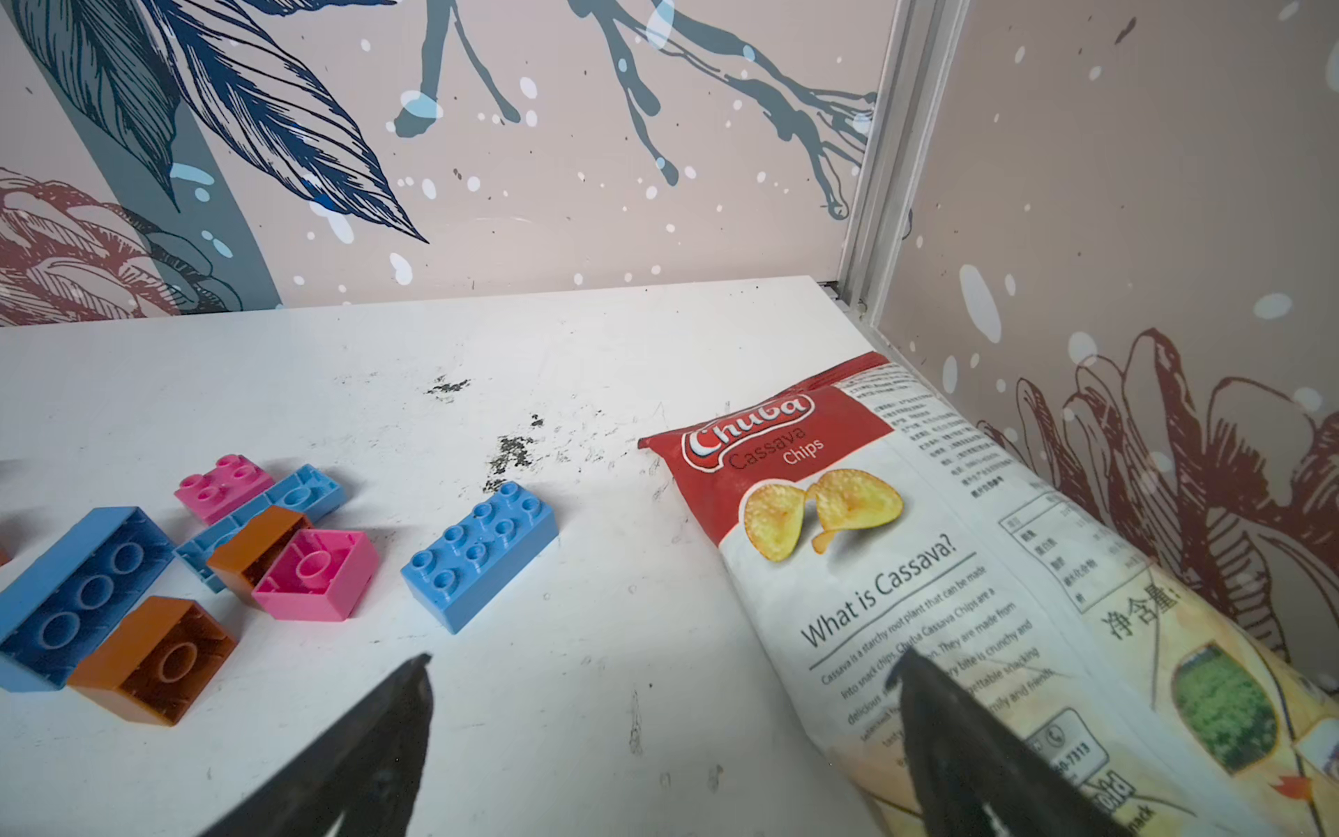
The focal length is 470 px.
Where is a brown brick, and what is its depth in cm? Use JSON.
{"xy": [155, 664], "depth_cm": 17.3}
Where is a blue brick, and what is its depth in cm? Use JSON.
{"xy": [462, 570], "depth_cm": 20.8}
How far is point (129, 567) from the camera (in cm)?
21.8
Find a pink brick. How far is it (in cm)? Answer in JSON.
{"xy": [314, 585], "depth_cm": 20.5}
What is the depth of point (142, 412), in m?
0.318
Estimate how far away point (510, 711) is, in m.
0.184
